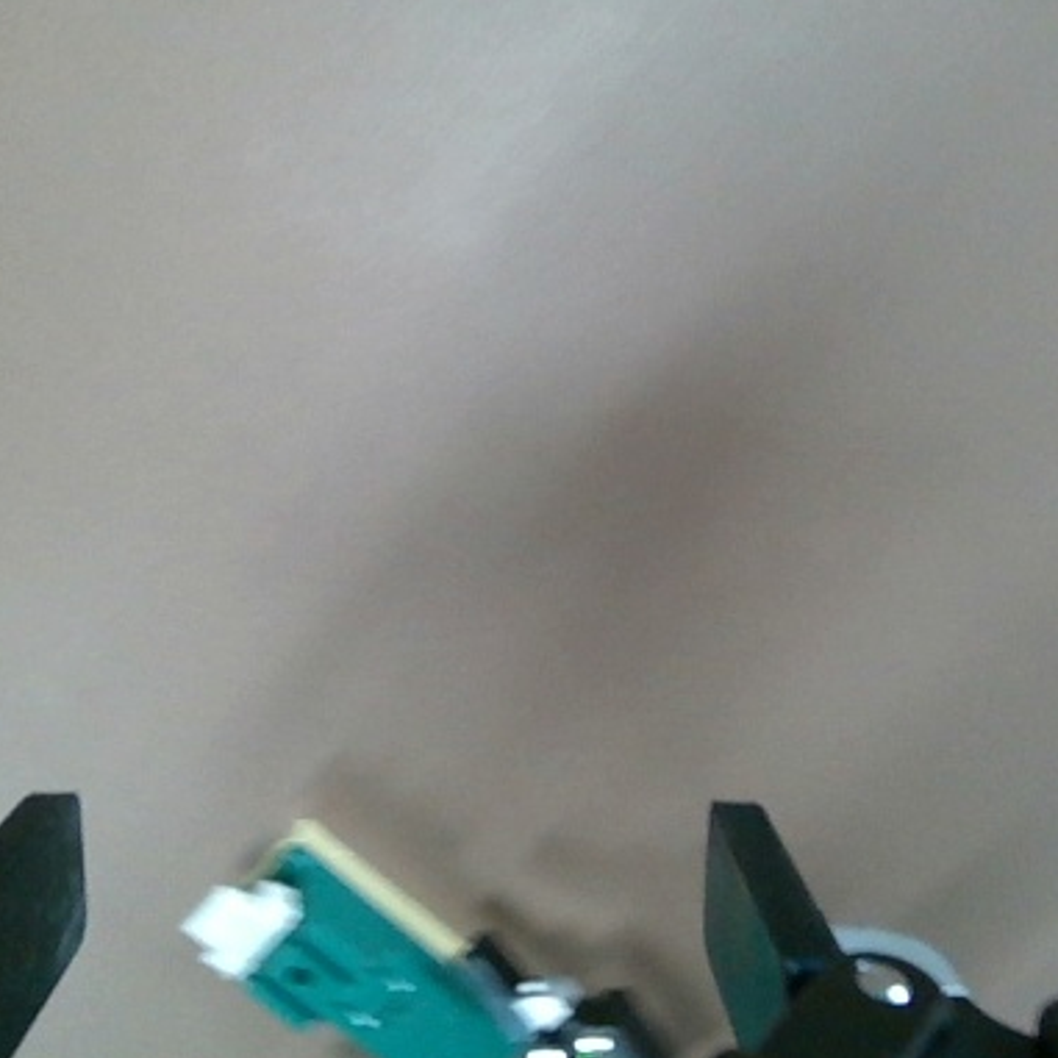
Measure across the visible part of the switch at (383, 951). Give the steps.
True span ≈ 5.5 cm
Edges: (325, 1025), (421, 906)
Apparent span = √((421 - 325)² + (1025 - 906)²) = 153 px
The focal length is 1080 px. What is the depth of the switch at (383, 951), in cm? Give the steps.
Distance from the camera = focal length · true span / apparent span = 1080 · 5.5 / 153 = 38.8 cm
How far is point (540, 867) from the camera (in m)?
0.419
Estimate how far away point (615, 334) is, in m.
0.375
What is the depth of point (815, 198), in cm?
36.0
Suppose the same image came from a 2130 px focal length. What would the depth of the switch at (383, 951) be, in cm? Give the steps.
Distance from the camera = focal length · true span / apparent span = 2130 · 5.5 / 153 = 76.6 cm
